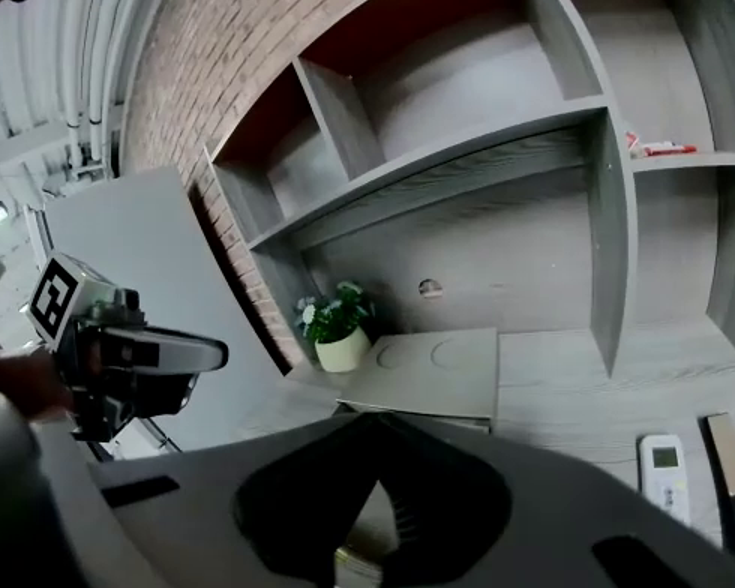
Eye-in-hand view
Checking: how far is point x=363, y=336 from my camera right now, in m? A rough figure will do. Just the number.
0.52
Can you measure point x=207, y=312 to point x=500, y=153, in m? A rough figure will do. Just the number.
0.94
Camera distance of point x=470, y=168, in m? A rough figure will do. Just the number.
0.30
